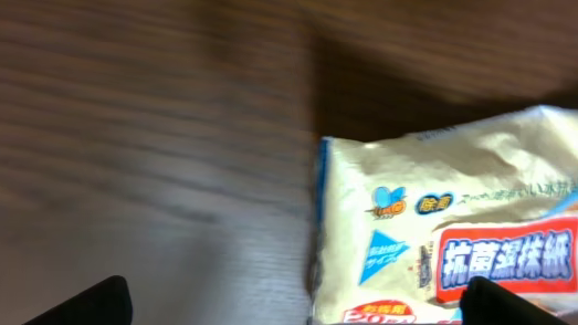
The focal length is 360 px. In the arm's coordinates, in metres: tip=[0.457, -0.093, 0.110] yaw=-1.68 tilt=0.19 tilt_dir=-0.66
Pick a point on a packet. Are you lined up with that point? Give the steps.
Packet: pixel (497, 198)
Where the gripper would land: (271, 173)
Error right in the image ≈ 0.111 m
Error up in the image ≈ -0.004 m
Image right, in the arm's axes = (cos(yaw), sin(yaw)) = (cos(-1.68), sin(-1.68)) = (-0.109, -0.994)
Image up, in the arm's axes = (-sin(yaw), cos(yaw)) = (0.994, -0.109)
Move = error right × image right + error up × image up = 0.111 × (-0.109, -0.994) + (-0.004) × (0.994, -0.109) = (-0.016, -0.110) m
Target = tip + move = (0.457, -0.093) + (-0.016, -0.110) = (0.441, -0.203) m
Distance to move = √((-0.016)² + (-0.110)²) = 0.111 m
Lined up (within 0.02 m)? 0.111 ≥ 0.02, so no
